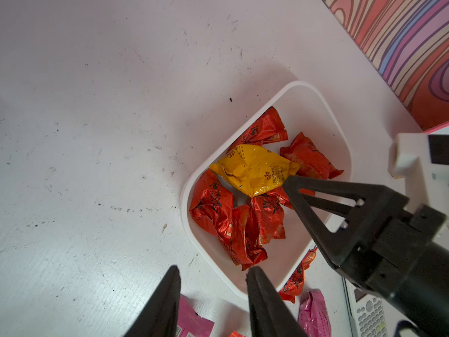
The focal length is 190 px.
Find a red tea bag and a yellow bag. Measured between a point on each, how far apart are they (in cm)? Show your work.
Red tea bag: at (268, 213), depth ~ 23.7 cm
Yellow bag: at (253, 168), depth ~ 22.8 cm
Gap in the image plane ~ 5.6 cm
Depth gap = 23.7 - 22.8 = 0.9 cm
Straight-line distance = sqrt(gap in the image plane**2 + depth gap**2) = sqrt(5.6**2 + 0.9**2) = 5.7 cm
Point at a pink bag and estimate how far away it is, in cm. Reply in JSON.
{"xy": [314, 322], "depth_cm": 28.0}
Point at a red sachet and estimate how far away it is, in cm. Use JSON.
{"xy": [303, 153], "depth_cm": 27.9}
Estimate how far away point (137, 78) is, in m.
0.233
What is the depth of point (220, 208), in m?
0.222
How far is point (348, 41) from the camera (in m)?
0.387
